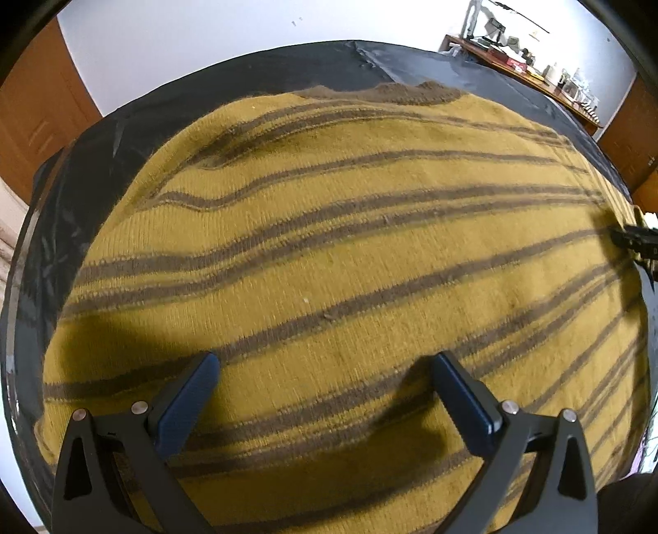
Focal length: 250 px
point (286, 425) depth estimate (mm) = 91
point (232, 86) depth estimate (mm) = 195
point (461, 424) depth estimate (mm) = 71
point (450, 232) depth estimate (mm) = 121
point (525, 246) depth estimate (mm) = 121
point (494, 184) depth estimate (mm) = 137
